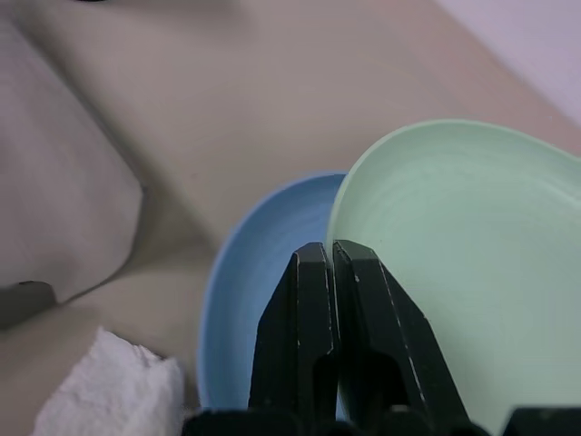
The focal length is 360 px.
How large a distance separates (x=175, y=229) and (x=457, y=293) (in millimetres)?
130

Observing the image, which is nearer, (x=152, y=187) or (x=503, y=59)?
(x=152, y=187)

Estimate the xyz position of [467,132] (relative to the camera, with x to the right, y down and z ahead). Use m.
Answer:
(0.081, -0.038, 0.157)

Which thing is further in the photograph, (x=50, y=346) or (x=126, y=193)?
(x=126, y=193)

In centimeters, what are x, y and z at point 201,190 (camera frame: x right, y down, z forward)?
(-4.6, -1.5, 19.9)

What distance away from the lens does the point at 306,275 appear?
7.7 centimetres

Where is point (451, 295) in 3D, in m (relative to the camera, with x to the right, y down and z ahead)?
(0.063, 0.029, 0.133)

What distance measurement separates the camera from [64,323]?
13.9 centimetres

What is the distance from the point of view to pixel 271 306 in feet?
0.237

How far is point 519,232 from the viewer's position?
15.7 cm

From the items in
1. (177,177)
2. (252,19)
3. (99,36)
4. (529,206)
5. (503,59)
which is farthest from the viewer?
(503,59)

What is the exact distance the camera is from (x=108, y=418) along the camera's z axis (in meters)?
0.129

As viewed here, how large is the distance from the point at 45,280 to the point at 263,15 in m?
0.299

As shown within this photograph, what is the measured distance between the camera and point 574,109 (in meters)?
0.456

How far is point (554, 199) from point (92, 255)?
21.1 cm

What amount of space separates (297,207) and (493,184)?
0.308ft

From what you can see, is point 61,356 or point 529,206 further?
point 529,206

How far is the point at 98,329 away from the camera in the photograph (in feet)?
0.469

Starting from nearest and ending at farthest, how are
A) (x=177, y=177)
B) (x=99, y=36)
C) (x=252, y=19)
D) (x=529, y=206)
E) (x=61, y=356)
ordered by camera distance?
(x=61, y=356) < (x=529, y=206) < (x=177, y=177) < (x=99, y=36) < (x=252, y=19)

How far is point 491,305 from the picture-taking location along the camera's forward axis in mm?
136

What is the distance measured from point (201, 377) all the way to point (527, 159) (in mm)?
175

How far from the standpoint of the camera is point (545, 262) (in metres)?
0.152

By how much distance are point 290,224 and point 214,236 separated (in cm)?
4.0
